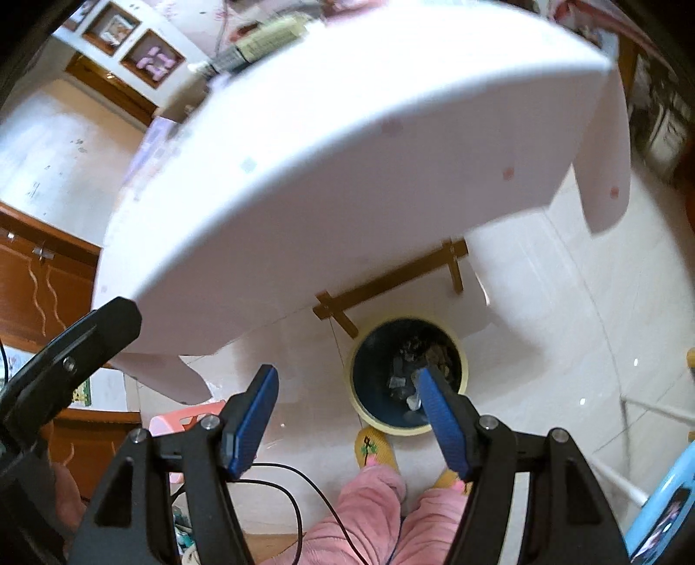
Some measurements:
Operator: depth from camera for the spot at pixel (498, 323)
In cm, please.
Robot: 63.1 cm
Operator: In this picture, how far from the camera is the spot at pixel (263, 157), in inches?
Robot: 5.6 in
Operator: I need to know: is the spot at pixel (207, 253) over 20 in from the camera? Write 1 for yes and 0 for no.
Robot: 0
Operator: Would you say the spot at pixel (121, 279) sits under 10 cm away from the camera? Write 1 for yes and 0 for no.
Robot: 0
